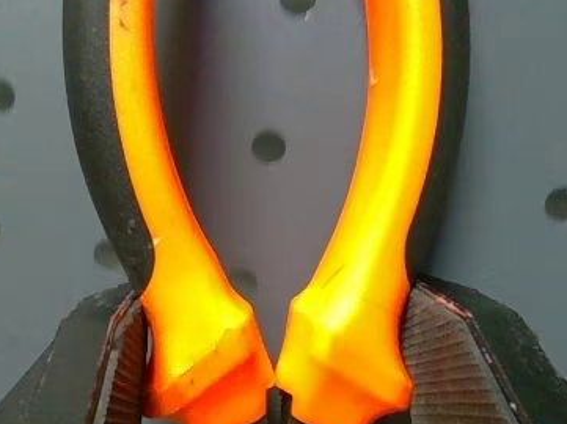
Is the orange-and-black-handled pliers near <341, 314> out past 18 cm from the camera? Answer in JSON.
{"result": false}
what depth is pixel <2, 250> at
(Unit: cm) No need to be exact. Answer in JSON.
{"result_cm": 12}
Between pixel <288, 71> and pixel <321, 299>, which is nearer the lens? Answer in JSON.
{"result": "pixel <321, 299>"}
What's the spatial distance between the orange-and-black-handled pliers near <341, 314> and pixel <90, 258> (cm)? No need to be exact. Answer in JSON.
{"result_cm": 6}
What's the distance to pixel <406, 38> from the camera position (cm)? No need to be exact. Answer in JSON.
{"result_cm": 9}
